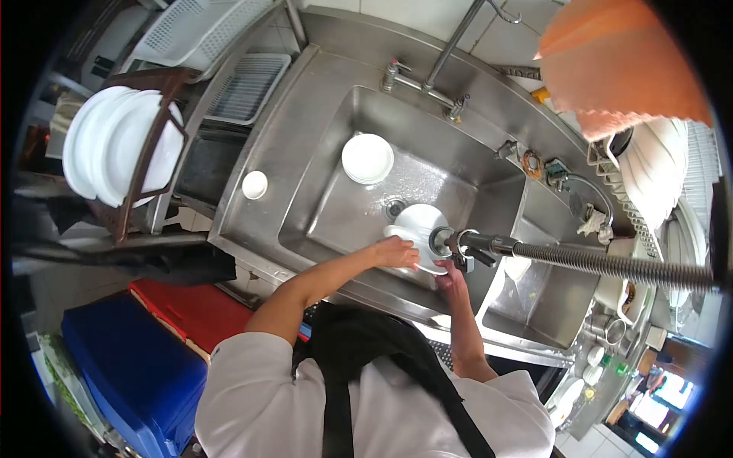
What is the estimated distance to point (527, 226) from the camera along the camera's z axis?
3.393 feet

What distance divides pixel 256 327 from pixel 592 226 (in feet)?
3.73

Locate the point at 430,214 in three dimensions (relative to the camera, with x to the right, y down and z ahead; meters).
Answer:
(0.235, -0.084, 0.910)

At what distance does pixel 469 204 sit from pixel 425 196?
200 mm

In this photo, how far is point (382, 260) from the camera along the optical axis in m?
0.57

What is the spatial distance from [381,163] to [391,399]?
2.550 feet

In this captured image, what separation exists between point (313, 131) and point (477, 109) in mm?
487

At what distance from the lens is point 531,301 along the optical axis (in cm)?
103.8

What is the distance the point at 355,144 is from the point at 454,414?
85.6 cm

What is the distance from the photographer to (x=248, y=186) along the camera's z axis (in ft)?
1.81

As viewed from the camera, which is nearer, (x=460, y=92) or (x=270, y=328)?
(x=270, y=328)

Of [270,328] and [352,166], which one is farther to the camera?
[352,166]

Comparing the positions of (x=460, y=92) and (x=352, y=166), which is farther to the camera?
(x=352, y=166)

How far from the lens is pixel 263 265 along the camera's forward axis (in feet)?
1.84

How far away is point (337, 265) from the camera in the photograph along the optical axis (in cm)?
48.8

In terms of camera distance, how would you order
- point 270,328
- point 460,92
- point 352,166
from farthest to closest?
point 352,166 → point 460,92 → point 270,328

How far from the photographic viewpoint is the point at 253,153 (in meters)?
0.56

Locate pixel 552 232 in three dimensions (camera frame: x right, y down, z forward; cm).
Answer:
(97.6, -1.8, 98.9)

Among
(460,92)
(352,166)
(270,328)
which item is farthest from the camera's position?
(352,166)

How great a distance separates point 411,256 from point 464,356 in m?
0.29

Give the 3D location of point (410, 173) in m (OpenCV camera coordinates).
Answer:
(0.173, -0.273, 0.990)

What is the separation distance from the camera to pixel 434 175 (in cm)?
98.4

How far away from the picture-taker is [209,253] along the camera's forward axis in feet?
1.90
